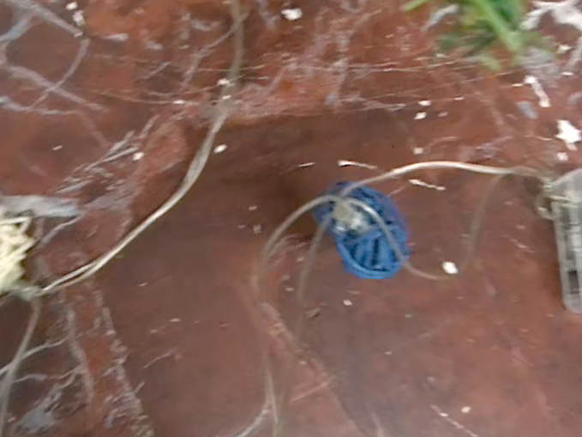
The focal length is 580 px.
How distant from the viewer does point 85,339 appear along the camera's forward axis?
18.7cm

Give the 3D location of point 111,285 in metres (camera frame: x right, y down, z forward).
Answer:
(-0.063, 0.022, 0.193)

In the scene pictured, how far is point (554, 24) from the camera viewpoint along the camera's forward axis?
274 mm

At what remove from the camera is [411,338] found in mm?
218

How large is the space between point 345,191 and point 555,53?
0.124 meters

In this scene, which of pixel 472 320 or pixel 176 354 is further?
pixel 472 320

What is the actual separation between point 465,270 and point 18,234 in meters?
0.163

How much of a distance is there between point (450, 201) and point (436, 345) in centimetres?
5.4

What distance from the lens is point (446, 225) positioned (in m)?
0.233

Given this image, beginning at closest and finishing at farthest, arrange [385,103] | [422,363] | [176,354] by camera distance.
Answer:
[176,354] → [422,363] → [385,103]

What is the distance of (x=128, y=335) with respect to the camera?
191 mm

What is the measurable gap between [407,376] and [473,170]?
84 millimetres

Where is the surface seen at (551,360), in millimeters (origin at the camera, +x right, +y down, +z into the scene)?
(98, 51, 231)

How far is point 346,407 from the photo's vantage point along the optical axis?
0.205m

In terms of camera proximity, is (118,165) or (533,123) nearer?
(118,165)

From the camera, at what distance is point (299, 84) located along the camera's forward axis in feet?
0.760

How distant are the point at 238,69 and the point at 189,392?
0.116 m

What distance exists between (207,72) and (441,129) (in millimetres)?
98

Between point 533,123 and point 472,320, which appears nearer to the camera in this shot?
point 472,320

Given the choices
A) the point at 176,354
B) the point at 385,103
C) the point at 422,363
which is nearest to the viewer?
the point at 176,354

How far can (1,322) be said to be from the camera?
0.181 meters

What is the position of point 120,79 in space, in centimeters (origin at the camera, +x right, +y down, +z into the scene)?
(-6.5, -4.9, 21.2)

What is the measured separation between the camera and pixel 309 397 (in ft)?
0.663
